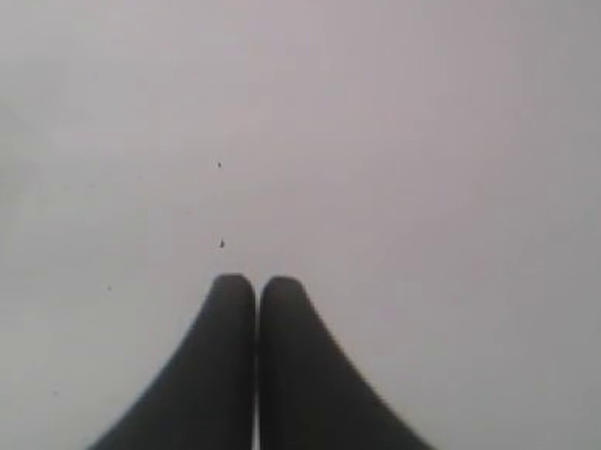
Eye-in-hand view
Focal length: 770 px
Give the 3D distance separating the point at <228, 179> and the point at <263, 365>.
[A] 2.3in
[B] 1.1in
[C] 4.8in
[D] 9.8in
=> D
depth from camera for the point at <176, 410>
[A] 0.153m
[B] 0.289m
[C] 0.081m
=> C
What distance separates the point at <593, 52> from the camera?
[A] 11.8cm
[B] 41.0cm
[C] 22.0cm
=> B
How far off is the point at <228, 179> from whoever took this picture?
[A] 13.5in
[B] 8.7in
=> A
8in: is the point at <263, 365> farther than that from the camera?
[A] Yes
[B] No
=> B
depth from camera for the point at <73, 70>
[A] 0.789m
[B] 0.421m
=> B
